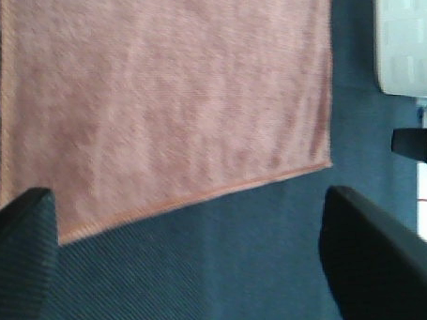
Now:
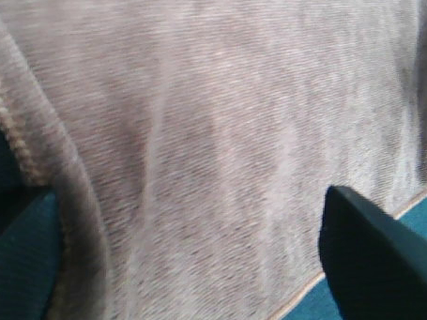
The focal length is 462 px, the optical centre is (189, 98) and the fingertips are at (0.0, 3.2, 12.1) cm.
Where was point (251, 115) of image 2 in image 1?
[196, 59]
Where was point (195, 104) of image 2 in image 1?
[162, 36]
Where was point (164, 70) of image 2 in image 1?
[147, 7]
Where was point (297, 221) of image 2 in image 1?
[218, 144]
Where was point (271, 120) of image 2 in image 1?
[209, 67]
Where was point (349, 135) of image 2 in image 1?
[260, 102]
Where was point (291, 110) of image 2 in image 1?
[222, 66]
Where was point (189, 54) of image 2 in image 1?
[162, 4]
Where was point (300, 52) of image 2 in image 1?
[232, 31]
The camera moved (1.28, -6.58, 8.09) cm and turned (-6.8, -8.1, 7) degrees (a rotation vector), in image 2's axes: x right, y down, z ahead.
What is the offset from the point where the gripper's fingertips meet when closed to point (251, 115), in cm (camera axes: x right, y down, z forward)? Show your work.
In image 1: (196, 59)
Lens distortion: small
Corrected for the turn = (196, 59) rotated by (6.8, 8.1, -7) degrees = (254, -2)
Disparity in y = -2 - 115 = -117 px
Pixels from centre = -2 - 98 = -100 px
Depth = (focal length * move down - pixels from centre * move ahead) / disparity = (462 * (-6.58) - (-100) * 8.09) / (-117) = (-3039.96 - (-809)) / (-117) = -2230.96 / (-117) = 19.1 cm
Right of the camera = (x - centre x) * depth / focal length = (251 - 189) * 19.1 / 462 = 2.6 cm
Down from the camera = (y - centre y) * depth / focal length = (115 - 98) * 19.1 / 462 = 0.7 cm
From the fingertips = (right, down, depth) - fingertips = (2.6, 0.7, 19.1) - (0.0, 3.2, 12.1) = (2.6, -2.5, 7.0) cm
If I closed now, would that point be between the fingertips? no
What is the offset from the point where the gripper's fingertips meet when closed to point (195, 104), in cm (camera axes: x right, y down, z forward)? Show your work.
In image 1: (162, 36)
Lens distortion: small
Corrected for the turn = (162, 36) rotated by (6.8, 8.1, -7) degrees = (217, -21)
Disparity in y = -21 - 104 = -125 px
Pixels from centre = -21 - 98 = -119 px
Depth = (focal length * move down - pixels from centre * move ahead) / disparity = (462 * (-6.58) - (-119) * 8.09) / (-125) = (-3039.96 - (-962.71)) / (-125) = -2077.25 / (-125) = 16.6 cm
Right of the camera = (x - centre x) * depth / focal length = (195 - 189) * 16.6 / 462 = 0.2 cm
Down from the camera = (y - centre y) * depth / focal length = (104 - 98) * 16.6 / 462 = 0.2 cm
From the fingertips = (right, down, depth) - fingertips = (0.2, 0.2, 16.6) - (0.0, 3.2, 12.1) = (0.2, -3.0, 4.5) cm
If I closed now, would that point be between the fingertips? no
